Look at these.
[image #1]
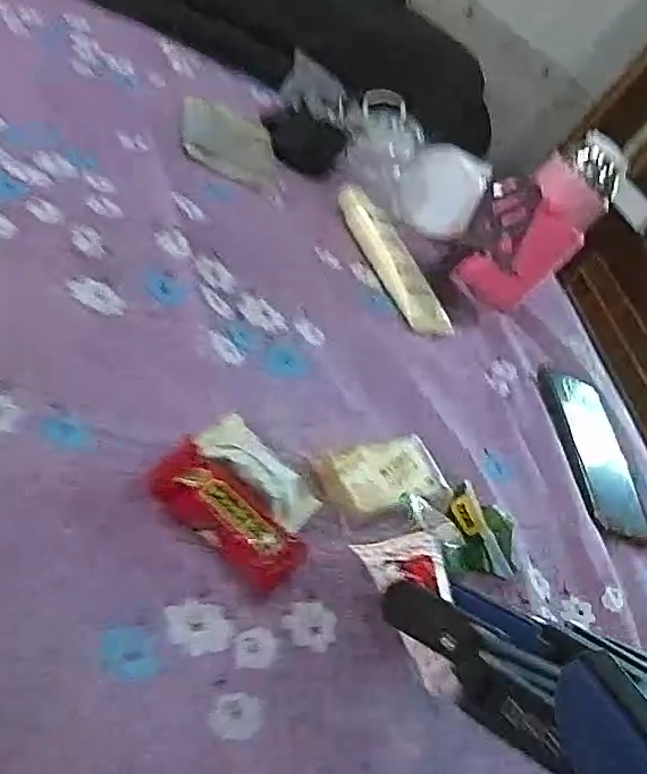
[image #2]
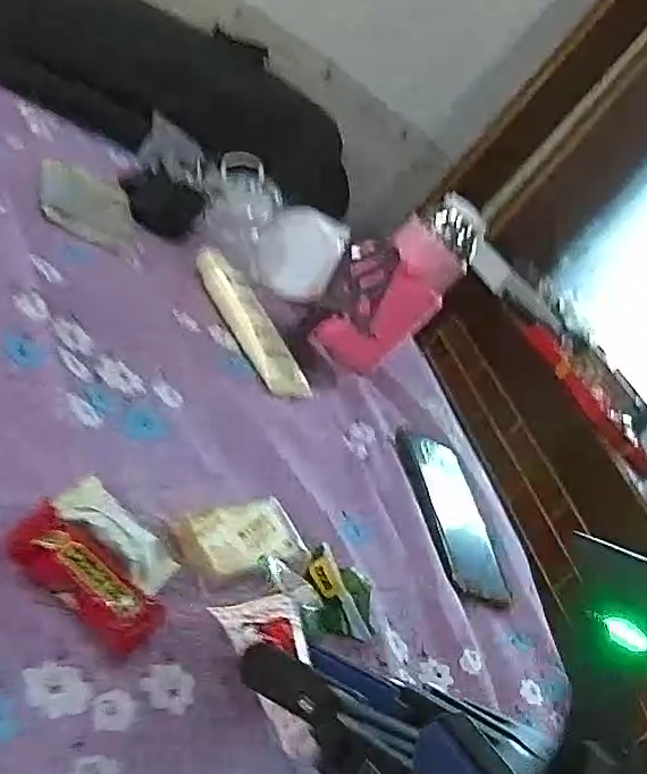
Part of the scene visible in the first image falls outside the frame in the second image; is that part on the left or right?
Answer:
Left
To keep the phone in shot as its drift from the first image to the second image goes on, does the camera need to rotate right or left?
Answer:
Left
